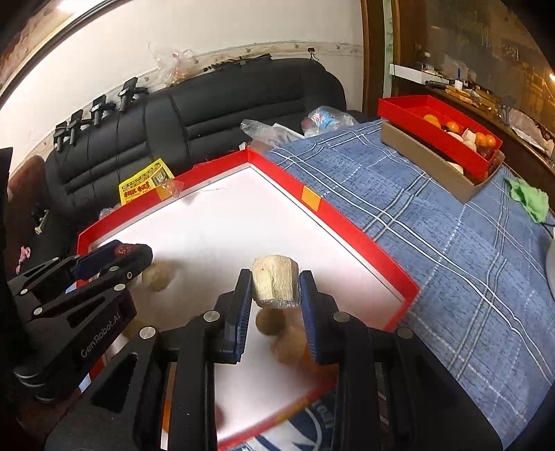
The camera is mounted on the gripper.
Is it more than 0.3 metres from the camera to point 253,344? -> no
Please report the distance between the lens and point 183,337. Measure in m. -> 0.061
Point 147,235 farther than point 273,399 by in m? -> 0.104
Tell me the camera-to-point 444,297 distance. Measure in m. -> 0.144
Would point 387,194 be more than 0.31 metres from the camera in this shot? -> no
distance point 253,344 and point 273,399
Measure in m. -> 0.045
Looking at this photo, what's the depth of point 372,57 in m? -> 0.840
